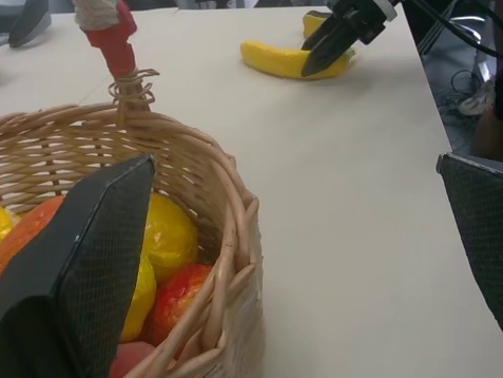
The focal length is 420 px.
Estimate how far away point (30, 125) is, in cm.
22.5
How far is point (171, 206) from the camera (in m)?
0.226
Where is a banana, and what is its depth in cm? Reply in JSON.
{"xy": [272, 60], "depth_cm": 50.4}
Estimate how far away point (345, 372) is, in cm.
21.0
